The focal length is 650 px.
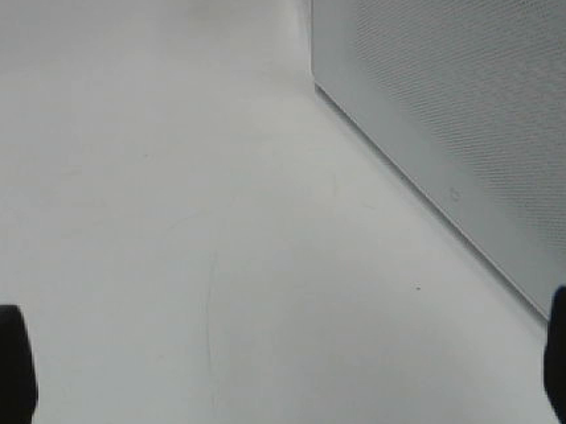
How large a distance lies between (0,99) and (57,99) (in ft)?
0.159

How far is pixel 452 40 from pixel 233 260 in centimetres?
19.6

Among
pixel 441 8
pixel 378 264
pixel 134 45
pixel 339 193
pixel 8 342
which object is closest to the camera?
pixel 8 342

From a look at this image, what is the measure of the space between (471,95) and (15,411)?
1.002 ft

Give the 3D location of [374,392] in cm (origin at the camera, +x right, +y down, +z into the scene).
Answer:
(5.2, 10.2, 37.1)

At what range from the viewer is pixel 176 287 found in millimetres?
424

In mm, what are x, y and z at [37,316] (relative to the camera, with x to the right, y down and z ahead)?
(-154, 65, 415)

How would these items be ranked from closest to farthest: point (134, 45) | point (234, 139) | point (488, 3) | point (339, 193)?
point (488, 3), point (339, 193), point (234, 139), point (134, 45)

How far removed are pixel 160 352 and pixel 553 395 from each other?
0.305 m

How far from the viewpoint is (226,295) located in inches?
16.46

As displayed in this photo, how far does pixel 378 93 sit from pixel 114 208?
205 millimetres

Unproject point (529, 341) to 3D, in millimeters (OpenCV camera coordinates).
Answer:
(146, 76, 387)

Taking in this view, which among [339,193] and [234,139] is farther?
[234,139]

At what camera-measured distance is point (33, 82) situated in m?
0.567

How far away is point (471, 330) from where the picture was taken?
0.393 m

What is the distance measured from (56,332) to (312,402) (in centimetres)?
16.4

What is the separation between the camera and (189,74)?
565 millimetres

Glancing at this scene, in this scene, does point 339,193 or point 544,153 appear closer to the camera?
point 544,153

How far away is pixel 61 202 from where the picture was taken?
1.560 ft

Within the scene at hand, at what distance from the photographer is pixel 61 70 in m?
0.576

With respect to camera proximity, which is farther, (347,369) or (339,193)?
(339,193)

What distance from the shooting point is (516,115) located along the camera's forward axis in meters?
0.335

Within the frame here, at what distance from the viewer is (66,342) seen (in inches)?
15.84
